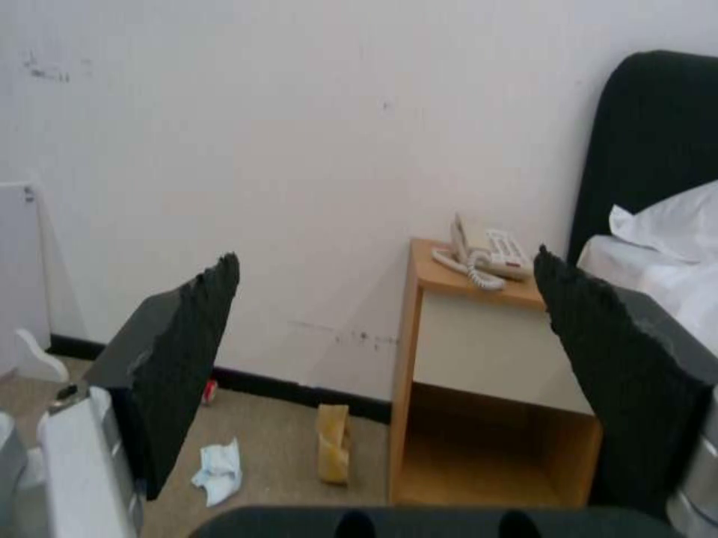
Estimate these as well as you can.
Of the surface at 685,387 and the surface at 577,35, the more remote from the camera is the surface at 577,35.
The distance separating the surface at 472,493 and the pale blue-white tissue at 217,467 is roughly 62.4 cm.
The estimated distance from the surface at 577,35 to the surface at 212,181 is 103.2 cm.
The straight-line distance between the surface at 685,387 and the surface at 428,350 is 71.0 cm.
